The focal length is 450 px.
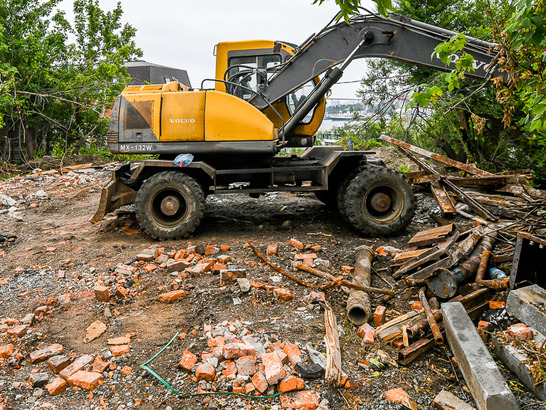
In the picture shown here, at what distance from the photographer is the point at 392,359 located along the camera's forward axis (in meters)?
3.70

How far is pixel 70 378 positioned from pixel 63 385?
69 millimetres

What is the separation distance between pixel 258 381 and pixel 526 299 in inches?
96.7

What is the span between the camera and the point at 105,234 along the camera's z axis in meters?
7.44

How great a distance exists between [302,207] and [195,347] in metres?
5.36

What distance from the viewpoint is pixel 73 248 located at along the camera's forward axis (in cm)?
676

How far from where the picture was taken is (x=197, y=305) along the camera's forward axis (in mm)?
4619

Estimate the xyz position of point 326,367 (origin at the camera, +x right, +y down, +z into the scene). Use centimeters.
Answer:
(42, 123, 344)

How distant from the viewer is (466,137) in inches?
468

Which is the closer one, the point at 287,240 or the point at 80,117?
the point at 287,240

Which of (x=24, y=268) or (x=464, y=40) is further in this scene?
(x=24, y=268)

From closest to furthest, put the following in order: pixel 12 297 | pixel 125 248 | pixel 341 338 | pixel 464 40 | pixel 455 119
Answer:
1. pixel 464 40
2. pixel 341 338
3. pixel 12 297
4. pixel 125 248
5. pixel 455 119

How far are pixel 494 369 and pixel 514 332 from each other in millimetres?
714

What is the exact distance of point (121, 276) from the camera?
539 centimetres

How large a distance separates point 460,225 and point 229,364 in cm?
399

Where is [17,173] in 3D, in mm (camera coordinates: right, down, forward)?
(-7742, -991, 14523)

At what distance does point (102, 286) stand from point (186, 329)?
1347 mm

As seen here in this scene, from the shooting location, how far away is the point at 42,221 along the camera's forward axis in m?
8.88

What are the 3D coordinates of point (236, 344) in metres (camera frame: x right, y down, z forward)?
(-0.28, 1.11, 3.68)

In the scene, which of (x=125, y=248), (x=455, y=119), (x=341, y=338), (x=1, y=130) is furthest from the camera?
(x=1, y=130)

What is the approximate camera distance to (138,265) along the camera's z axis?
5772 mm

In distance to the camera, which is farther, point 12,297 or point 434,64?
point 434,64

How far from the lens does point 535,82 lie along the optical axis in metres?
2.93
